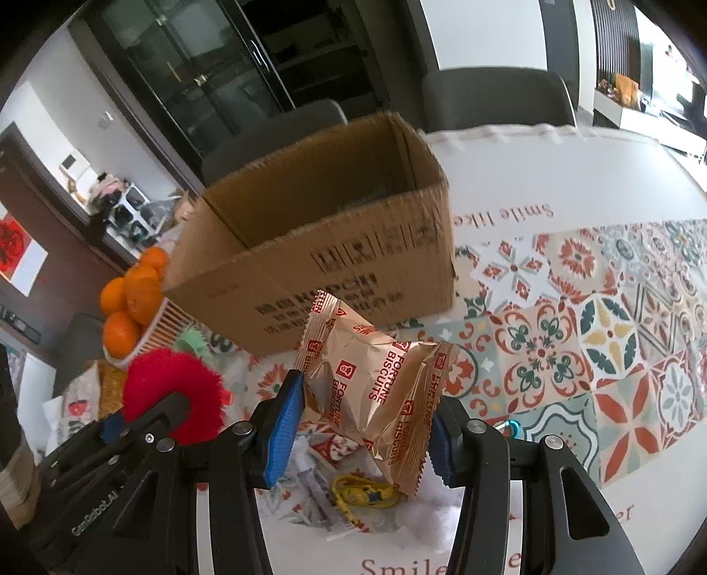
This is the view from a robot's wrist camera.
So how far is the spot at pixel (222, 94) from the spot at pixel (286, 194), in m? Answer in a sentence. The distance separating the spot at pixel (222, 94) and the spot at pixel (286, 194) is roughly 1.35 meters.
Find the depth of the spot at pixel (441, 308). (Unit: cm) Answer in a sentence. Measured from the camera, the spot at pixel (441, 308) is 26 centimeters away.
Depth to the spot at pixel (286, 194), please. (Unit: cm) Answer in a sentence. The spot at pixel (286, 194) appears at a camera distance of 28 centimeters.
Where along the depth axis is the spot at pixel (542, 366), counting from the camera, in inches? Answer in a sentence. The camera is separated from the spot at pixel (542, 366) by 8 inches.
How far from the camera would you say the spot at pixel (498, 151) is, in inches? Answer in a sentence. The distance between the lens and the spot at pixel (498, 151) is 15 inches.
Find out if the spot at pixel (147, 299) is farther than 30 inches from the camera nope
